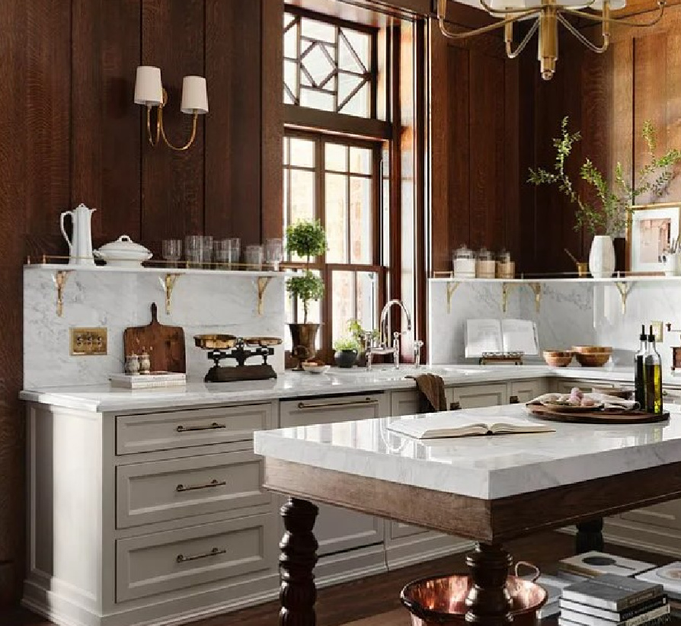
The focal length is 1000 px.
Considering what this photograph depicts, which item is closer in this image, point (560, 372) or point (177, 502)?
point (177, 502)

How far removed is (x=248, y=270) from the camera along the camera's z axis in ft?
16.6

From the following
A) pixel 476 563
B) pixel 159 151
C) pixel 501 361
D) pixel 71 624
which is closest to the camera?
pixel 476 563

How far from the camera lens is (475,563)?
237 cm

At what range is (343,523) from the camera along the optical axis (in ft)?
15.4

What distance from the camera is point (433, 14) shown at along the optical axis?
6085 mm

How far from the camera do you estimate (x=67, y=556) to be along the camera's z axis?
4111 millimetres

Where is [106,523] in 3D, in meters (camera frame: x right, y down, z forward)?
(-0.90, 0.81, 3.90)

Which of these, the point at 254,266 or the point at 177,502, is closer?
the point at 177,502

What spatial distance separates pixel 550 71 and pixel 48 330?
2481 mm

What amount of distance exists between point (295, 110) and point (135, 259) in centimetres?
152

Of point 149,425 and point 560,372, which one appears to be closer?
point 149,425

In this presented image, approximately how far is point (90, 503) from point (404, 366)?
2.33 metres

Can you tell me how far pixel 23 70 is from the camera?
4416mm

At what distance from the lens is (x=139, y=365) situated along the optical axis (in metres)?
4.66

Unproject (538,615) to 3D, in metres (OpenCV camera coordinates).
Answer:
(0.62, 0.95, 3.13)

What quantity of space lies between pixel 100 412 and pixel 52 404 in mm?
425

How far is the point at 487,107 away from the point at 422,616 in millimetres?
4253

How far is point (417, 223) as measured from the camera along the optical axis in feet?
19.9

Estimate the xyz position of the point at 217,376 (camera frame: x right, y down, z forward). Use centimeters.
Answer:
(-57, 30, 469)

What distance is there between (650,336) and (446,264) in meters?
3.04

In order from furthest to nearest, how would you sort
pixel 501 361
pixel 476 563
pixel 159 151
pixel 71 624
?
1. pixel 501 361
2. pixel 159 151
3. pixel 71 624
4. pixel 476 563

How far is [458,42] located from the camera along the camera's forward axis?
626 centimetres
